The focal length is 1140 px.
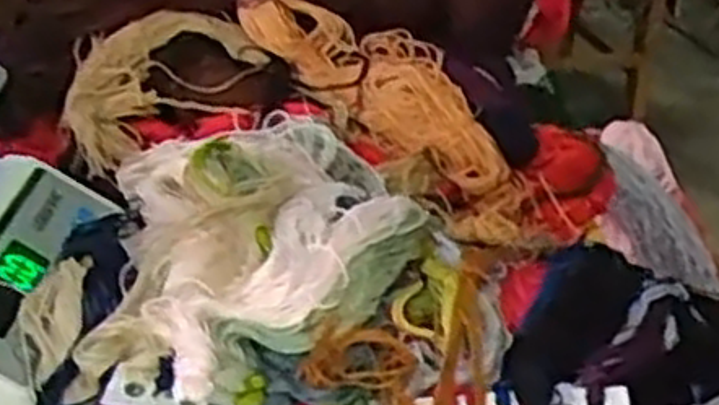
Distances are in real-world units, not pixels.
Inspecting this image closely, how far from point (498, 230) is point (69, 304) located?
0.305 m

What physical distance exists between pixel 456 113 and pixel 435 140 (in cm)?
2.5

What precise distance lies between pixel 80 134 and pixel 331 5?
19.1 cm

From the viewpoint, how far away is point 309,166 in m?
0.701

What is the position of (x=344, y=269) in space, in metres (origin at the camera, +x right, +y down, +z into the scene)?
(-0.008, 0.034, 0.579)

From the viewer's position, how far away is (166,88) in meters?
0.744

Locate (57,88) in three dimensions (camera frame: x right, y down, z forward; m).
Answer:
(-0.209, -0.079, 0.778)

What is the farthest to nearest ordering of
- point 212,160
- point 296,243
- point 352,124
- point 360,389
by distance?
point 352,124
point 212,160
point 296,243
point 360,389

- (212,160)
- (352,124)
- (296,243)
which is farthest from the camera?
(352,124)

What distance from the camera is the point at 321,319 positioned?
0.563m

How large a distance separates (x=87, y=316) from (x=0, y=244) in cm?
11.4

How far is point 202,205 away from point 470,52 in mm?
256

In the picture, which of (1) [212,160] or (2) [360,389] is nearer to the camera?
(2) [360,389]

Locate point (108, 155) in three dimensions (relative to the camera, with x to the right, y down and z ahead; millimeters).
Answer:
(-166, -31, 741)

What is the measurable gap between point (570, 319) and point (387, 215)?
12.1 centimetres

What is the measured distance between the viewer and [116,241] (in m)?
0.617

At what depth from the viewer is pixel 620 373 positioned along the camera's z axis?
53.1cm

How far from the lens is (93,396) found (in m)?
0.529

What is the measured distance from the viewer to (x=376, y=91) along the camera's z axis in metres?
0.772

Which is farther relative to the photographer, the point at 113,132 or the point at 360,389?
the point at 113,132

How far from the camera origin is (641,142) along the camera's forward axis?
167.3cm

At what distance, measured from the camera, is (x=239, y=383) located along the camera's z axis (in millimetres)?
536

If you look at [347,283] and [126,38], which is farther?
[126,38]
